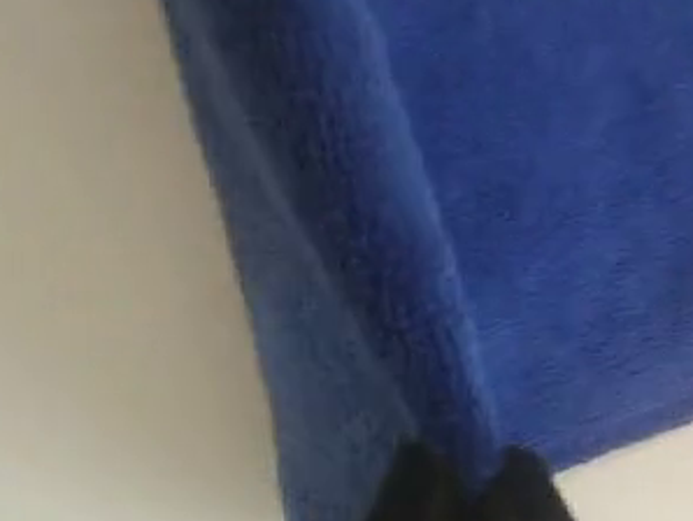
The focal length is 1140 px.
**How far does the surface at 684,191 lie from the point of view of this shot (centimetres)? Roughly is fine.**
It's roughly 23 centimetres from the lens.

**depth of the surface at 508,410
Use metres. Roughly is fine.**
The camera is 0.22 metres from the surface at 508,410.

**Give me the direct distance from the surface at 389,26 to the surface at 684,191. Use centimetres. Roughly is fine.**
roughly 7 centimetres

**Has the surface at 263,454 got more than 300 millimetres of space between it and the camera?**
No

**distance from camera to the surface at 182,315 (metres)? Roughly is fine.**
0.21 metres from the camera.

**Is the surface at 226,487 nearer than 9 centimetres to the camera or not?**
No

